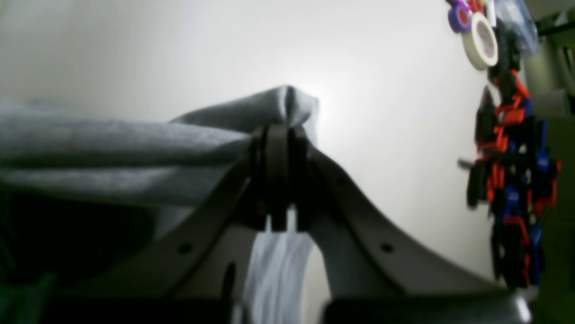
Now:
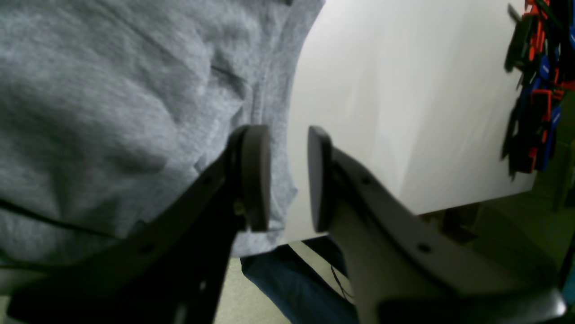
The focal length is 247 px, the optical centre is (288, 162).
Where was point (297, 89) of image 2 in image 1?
[288, 289]
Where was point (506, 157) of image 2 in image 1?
[500, 277]
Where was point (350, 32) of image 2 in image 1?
hidden
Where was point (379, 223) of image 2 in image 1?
on the gripper
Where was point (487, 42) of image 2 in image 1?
[445, 192]
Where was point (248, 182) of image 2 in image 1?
on the gripper
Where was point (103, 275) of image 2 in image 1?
on the gripper
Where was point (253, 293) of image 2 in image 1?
out of view
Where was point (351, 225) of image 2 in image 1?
on the gripper
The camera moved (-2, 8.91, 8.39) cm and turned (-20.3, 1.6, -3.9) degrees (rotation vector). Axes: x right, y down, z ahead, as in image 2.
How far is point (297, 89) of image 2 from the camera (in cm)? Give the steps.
In image 1: (288, 289)
Lens distortion: small
Without the rotation = (288, 289) rotated by (20.3, -1.6, 3.9) degrees = (276, 192)
Parallax in y = 192 - 89 = 103 px
Pixels from centre = 192 - 162 = 30 px
Depth = (focal length * move down - pixels from centre * move ahead) / parallax = (247 * 8.91 - 30 * 8.39) / 103 = (2200.77 - 251.7) / 103 = 1949.07 / 103 = 18.9 cm
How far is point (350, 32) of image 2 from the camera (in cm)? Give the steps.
In image 1: hidden, so can't triangulate
Estimated depth: about 20.4 cm
